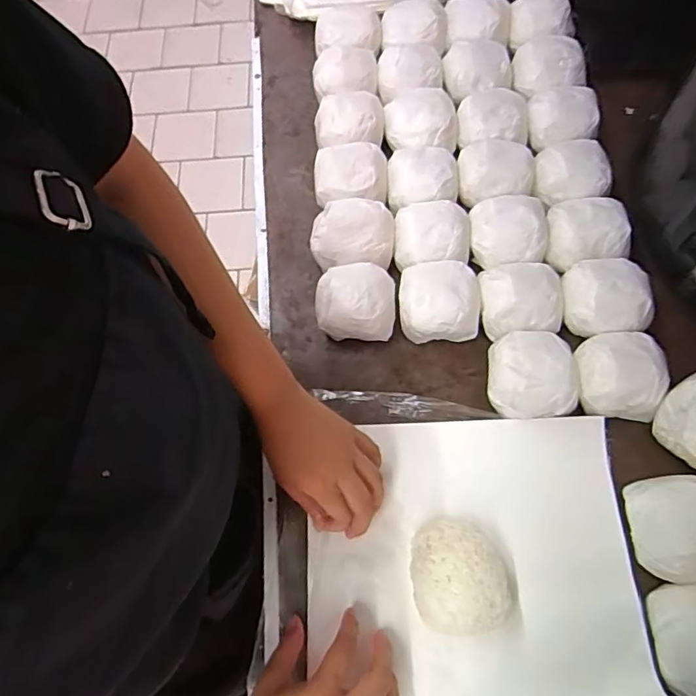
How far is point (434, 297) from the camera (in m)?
0.496
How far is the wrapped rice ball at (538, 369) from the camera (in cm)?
48.7
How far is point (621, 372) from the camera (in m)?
0.457
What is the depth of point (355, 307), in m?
0.503
